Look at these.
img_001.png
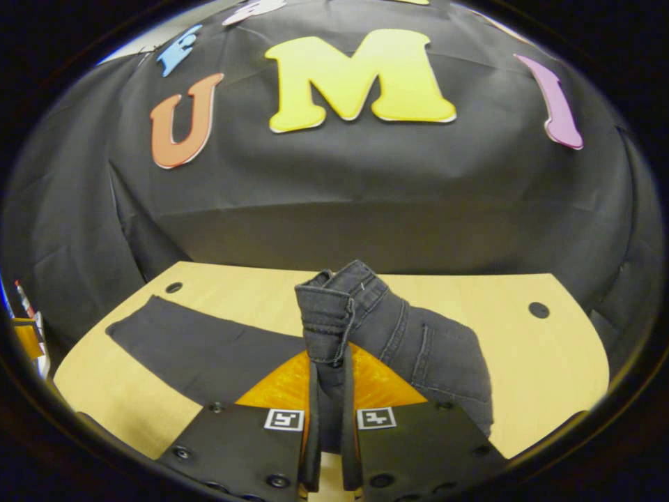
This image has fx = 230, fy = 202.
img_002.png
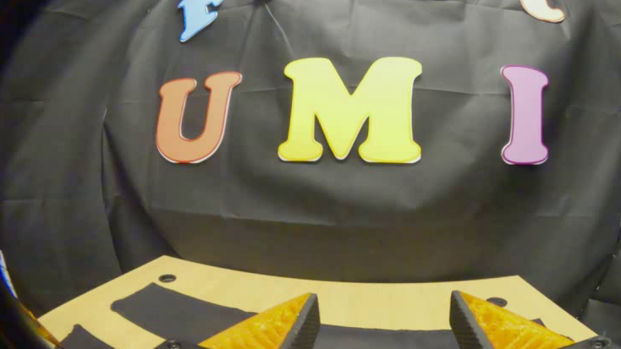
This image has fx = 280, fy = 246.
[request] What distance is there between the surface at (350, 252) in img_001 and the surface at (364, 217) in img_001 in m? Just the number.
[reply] 0.10
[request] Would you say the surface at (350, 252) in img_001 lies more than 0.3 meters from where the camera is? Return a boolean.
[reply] true
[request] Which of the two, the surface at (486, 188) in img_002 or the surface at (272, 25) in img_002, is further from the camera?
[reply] surface at (272, 25) in img_002
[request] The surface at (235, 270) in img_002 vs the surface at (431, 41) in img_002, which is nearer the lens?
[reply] surface at (431, 41) in img_002
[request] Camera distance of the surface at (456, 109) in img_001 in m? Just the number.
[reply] 0.32
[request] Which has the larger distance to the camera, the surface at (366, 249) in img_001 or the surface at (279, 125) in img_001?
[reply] surface at (366, 249) in img_001
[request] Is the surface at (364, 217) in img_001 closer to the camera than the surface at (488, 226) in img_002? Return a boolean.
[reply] true
